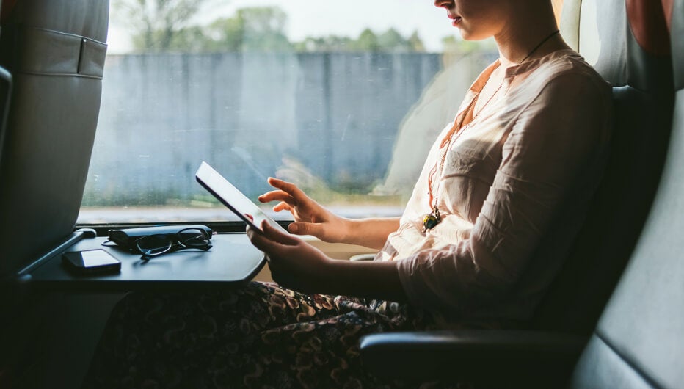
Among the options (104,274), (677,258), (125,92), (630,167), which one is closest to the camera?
(677,258)

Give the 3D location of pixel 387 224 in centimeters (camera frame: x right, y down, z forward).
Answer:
(12, 8, 152)

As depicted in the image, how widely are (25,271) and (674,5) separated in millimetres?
1244

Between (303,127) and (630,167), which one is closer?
(630,167)

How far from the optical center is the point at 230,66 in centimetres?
179

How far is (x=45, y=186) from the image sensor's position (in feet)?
4.04

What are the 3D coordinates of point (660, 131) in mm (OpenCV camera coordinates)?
(495, -99, 894)

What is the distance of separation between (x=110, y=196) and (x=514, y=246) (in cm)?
137

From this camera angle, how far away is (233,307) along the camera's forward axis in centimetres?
112

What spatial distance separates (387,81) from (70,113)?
943 mm

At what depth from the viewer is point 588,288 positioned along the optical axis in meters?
0.94

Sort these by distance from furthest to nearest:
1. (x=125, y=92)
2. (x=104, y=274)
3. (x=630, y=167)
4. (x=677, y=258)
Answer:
(x=125, y=92) > (x=104, y=274) > (x=630, y=167) > (x=677, y=258)

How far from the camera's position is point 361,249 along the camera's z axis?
5.93 ft

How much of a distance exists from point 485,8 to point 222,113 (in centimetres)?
93

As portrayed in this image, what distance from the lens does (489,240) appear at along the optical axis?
3.14ft

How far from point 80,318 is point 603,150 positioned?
1.52 m

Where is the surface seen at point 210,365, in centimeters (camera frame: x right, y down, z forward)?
(-24, 32, 106)

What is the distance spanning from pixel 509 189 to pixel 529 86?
0.72ft

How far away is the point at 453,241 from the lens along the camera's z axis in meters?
1.13

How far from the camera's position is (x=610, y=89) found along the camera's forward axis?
0.99 m

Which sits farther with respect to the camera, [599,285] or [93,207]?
[93,207]

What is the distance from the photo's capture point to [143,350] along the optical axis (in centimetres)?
108

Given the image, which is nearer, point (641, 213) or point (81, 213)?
point (641, 213)
